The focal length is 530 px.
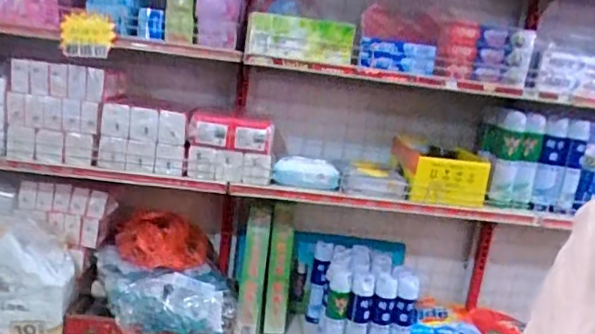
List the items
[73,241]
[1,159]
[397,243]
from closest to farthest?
1. [1,159]
2. [73,241]
3. [397,243]

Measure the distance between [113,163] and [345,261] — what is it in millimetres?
746

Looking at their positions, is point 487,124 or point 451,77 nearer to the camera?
point 451,77

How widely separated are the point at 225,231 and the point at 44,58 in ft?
2.538

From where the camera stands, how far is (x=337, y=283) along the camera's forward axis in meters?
1.580

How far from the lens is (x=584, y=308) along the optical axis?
265 millimetres

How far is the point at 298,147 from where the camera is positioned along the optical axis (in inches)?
73.65

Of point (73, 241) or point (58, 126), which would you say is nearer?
point (58, 126)

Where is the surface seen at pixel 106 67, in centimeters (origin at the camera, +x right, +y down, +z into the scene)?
(-52.6, -27.3, 145.5)

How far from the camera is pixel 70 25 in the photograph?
1.312 m

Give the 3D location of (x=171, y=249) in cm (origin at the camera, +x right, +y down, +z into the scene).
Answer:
(-36.6, 24.1, 154.4)

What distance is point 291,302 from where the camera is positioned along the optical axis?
5.976 feet

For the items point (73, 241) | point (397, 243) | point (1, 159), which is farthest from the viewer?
point (397, 243)

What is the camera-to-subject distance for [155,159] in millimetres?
1412

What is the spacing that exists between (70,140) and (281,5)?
65.3 cm

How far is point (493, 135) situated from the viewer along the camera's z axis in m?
1.584

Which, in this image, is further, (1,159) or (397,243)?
(397,243)

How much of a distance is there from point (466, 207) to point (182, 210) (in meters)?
0.864

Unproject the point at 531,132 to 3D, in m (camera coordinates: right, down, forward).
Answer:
(0.682, -0.099, 1.544)

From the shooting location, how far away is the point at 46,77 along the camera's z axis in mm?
1351

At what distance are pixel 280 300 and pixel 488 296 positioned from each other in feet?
2.463

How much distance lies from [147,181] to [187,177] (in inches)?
4.30

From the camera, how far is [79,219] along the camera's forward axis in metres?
1.585
